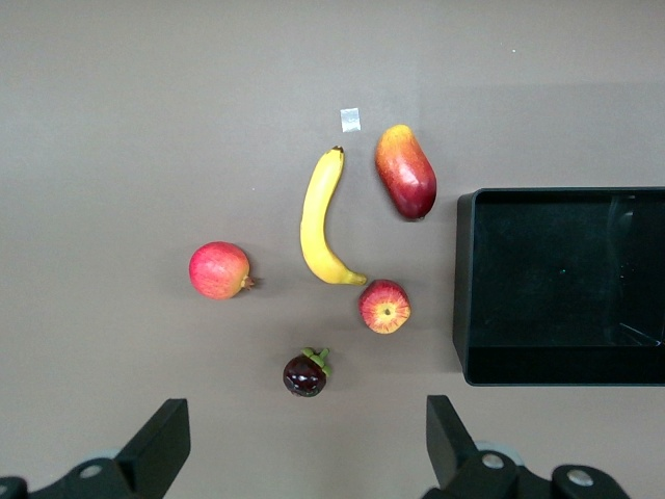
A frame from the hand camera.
Could you tell me whether the small red apple located at [384, 306] would fit into a gap 3.7 inches wide? Answer: Yep
Planning a pinch grasp on the dark purple fruit located at [306, 371]: how wide is it? Answer: 2.5 inches
Camera distance of the small white tag located at [349, 114]? Answer: 21.3 inches
